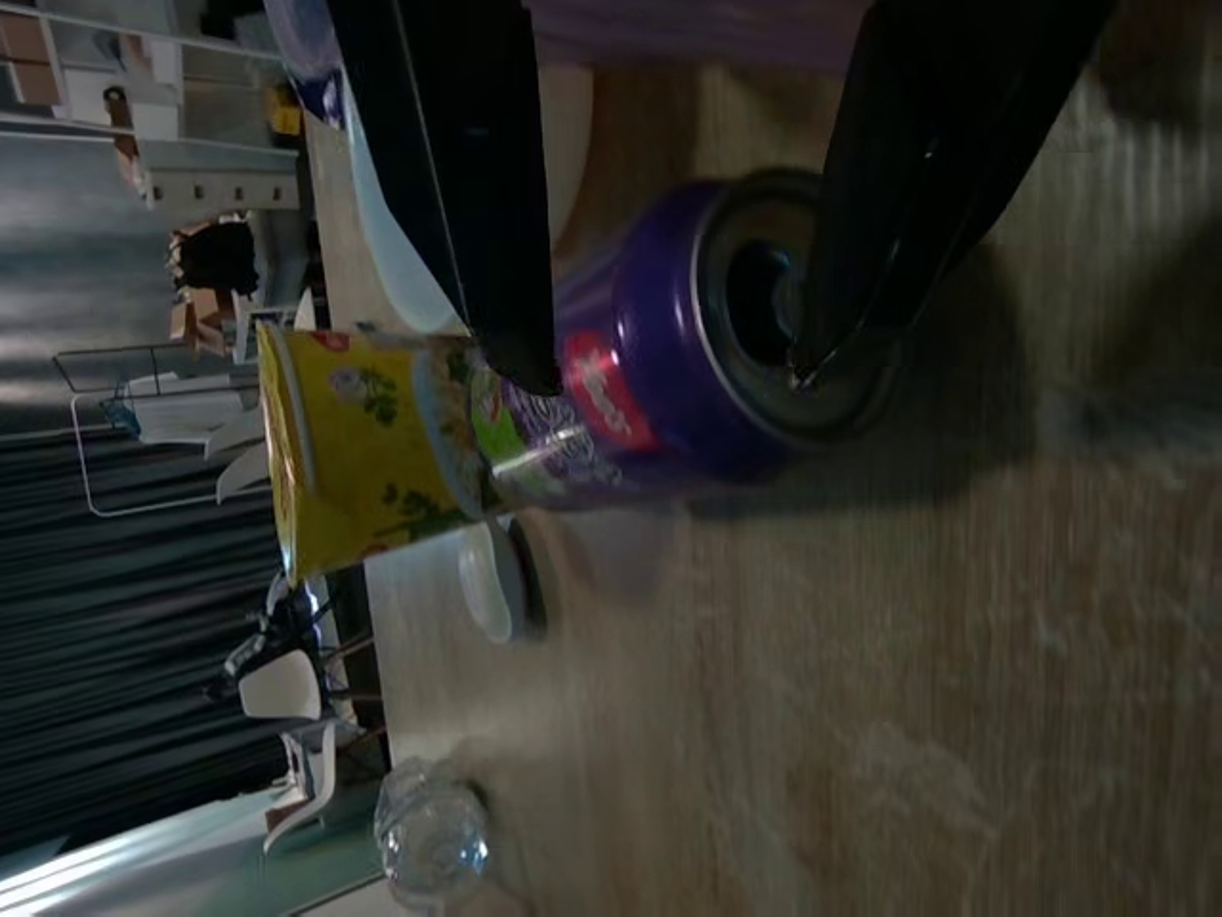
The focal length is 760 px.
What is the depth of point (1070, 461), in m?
0.120
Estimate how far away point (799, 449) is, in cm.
13.2
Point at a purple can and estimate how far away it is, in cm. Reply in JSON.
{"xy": [676, 325], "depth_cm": 12.5}
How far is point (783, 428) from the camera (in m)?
0.128
